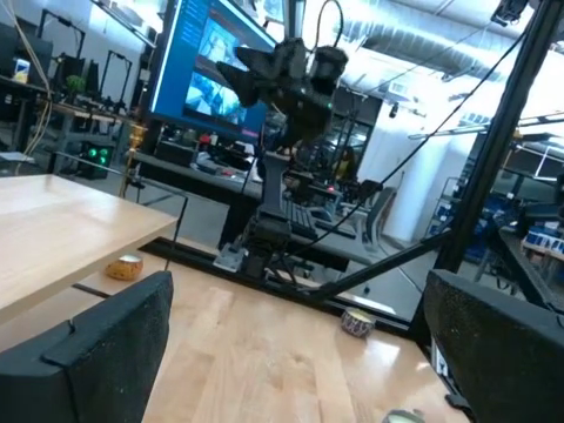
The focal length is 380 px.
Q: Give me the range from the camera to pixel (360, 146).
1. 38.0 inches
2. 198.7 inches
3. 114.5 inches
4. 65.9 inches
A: 2
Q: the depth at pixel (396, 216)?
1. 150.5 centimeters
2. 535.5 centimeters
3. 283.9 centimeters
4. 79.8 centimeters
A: 2
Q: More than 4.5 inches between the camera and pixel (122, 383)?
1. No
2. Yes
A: 1
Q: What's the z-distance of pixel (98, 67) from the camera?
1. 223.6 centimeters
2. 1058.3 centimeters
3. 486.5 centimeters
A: 3
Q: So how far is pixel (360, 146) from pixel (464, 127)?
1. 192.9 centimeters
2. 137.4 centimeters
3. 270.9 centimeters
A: 2
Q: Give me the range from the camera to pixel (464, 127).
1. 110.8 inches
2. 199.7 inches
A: 2
